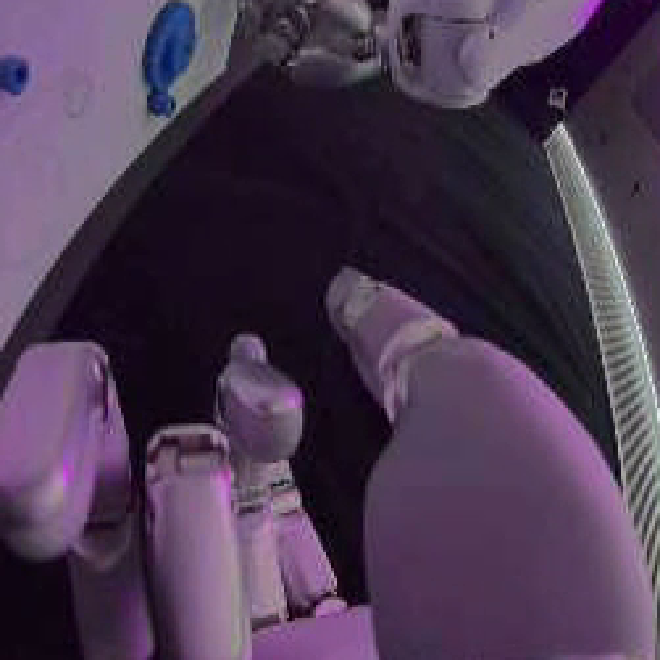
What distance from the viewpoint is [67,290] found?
0.872 ft

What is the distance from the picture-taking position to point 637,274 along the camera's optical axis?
4.250 ft

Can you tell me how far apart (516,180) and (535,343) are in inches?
35.89

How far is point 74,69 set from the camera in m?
0.167

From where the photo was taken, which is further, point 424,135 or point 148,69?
point 424,135

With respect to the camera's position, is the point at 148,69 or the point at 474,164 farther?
the point at 474,164

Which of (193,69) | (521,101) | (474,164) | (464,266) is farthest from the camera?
(521,101)

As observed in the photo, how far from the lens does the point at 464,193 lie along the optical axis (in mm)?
1303

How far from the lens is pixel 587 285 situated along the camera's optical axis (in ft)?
5.121

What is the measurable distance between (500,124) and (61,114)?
7.784ft

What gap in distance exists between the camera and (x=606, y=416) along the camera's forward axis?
3.905 feet

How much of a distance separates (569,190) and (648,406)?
4.497ft

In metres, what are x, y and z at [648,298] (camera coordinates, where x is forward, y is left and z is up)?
(1.202, -1.399, 0.180)

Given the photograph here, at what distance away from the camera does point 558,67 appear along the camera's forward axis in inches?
83.32

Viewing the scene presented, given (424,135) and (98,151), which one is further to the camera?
(424,135)

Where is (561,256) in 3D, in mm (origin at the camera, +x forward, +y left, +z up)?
(1573, -1156, 340)

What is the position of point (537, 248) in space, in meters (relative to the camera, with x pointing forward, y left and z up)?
(1.452, -0.932, 0.328)

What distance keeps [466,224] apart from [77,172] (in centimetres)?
121.0

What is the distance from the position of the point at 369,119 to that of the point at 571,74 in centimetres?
211.2

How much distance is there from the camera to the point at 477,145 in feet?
5.236

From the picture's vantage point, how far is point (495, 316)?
1.064 meters

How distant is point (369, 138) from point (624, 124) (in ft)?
5.997

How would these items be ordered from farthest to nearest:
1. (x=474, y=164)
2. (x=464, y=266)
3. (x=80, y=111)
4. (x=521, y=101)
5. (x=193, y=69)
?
(x=521, y=101) > (x=474, y=164) > (x=464, y=266) > (x=193, y=69) > (x=80, y=111)
